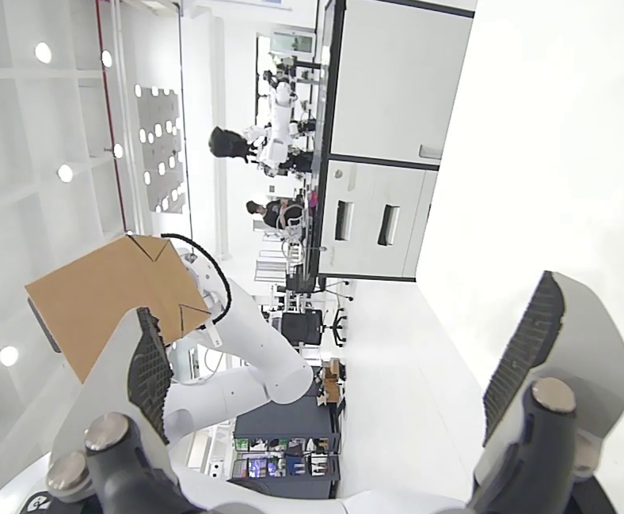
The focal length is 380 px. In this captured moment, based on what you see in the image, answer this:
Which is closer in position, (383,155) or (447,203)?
(447,203)

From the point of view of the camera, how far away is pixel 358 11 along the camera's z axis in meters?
0.861

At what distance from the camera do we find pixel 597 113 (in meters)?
0.356

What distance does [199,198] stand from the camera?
7.401 meters

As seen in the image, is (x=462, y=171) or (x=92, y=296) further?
(x=462, y=171)

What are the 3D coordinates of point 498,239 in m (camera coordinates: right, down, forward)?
(0.272, -0.029, 0.529)

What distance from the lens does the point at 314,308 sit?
587.3 centimetres

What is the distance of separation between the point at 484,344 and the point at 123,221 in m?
7.804

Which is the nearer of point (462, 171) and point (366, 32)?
point (462, 171)

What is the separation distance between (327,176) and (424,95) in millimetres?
324

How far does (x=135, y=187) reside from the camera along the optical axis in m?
7.134

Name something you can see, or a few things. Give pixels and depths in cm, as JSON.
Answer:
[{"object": "carton", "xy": [108, 298], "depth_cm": 28.5}]

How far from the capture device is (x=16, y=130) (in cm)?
535.4

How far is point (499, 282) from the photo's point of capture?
51.9 cm

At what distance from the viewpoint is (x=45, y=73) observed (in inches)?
221.53

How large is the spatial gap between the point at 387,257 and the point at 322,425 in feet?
12.886

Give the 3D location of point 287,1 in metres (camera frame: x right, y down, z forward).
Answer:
(-0.428, -4.321, 6.593)

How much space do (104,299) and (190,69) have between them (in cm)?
764.5
